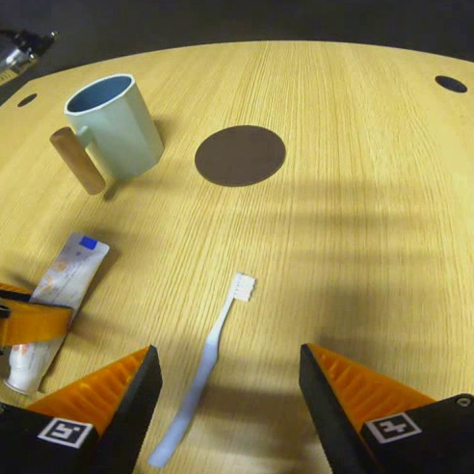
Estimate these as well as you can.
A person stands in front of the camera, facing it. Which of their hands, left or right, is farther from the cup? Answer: left
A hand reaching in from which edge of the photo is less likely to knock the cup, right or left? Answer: right
